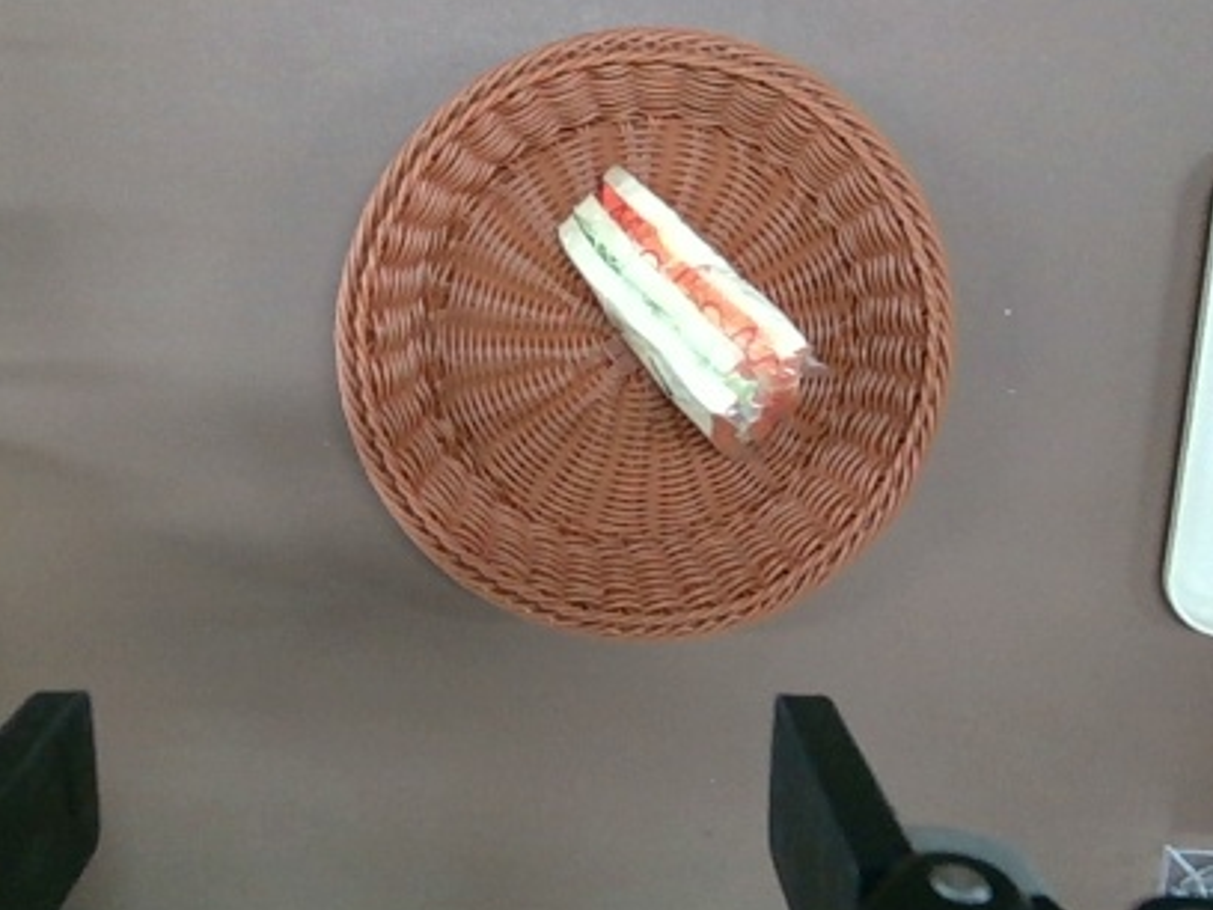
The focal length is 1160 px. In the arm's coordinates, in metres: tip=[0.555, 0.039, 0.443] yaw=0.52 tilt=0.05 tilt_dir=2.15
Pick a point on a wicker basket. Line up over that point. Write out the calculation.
Wicker basket: at (462, 388)
Going straight down, the gripper lands at: (503, 350)
Gap right in the picture ≈ -0.021 m
Gap up in the picture ≈ -0.019 m
Picture right, in the arm's axes = (cos(yaw), sin(yaw)) = (cos(0.52), sin(0.52)) = (0.868, 0.497)
Picture up, in the arm's axes = (-sin(yaw), cos(yaw)) = (-0.497, 0.868)
Move = gap right × picture right + gap up × picture up = -0.021 × (0.868, 0.497) + (-0.019) × (-0.497, 0.868) = (-0.009, -0.027) m
New position = tip + move = (0.555, 0.039) + (-0.009, -0.027) = (0.546, 0.012) m
Length of the move = √((-0.009)² + (-0.027)²) = 0.028 m
Lined up before the move (within 0.02 m)? 0.028 ≥ 0.02, so no
